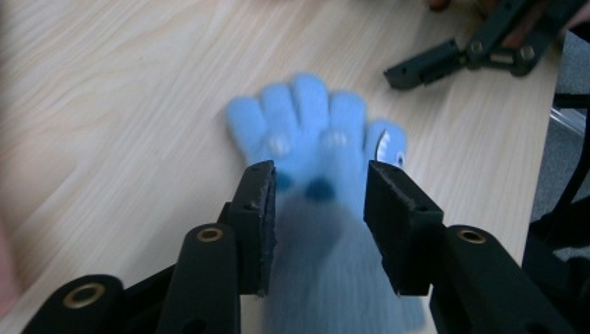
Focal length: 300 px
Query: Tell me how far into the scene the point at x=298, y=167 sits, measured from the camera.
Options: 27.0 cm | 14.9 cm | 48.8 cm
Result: 14.9 cm
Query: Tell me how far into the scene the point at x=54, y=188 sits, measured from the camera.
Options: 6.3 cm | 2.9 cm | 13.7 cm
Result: 13.7 cm
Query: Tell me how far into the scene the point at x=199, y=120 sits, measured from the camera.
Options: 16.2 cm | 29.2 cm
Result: 16.2 cm
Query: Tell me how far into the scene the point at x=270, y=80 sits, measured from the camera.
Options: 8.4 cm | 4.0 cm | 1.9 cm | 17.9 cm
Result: 17.9 cm
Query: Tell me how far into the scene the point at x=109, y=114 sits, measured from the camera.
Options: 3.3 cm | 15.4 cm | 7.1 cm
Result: 15.4 cm
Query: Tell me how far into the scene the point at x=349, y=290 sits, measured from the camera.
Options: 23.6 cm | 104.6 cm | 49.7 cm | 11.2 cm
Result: 11.2 cm
